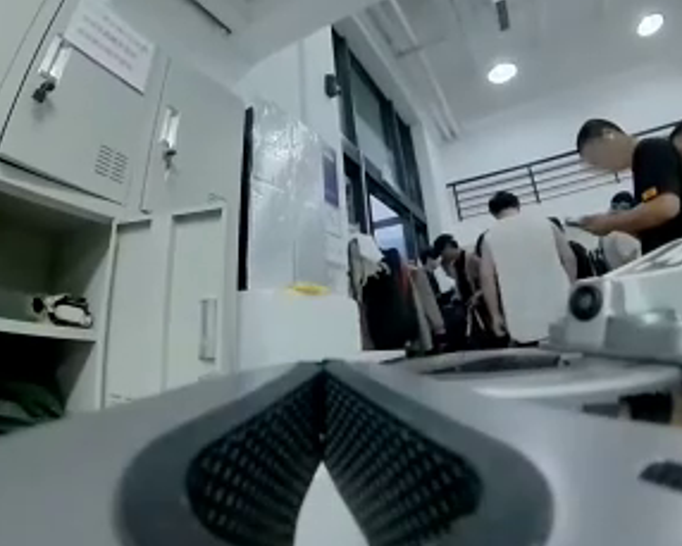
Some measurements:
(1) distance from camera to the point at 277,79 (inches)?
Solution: 80.3 in from the camera.
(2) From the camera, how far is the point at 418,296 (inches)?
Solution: I'd estimate 105.2 in.
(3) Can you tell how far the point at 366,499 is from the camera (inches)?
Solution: The point at 366,499 sits about 3.8 in away.
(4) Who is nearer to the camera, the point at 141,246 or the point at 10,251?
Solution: The point at 141,246 is the nearer one.
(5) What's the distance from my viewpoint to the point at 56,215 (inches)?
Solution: Estimated at 23.4 in.
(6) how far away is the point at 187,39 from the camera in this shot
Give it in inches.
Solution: Around 52.8 in.
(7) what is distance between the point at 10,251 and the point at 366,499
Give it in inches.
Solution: About 39.3 in.
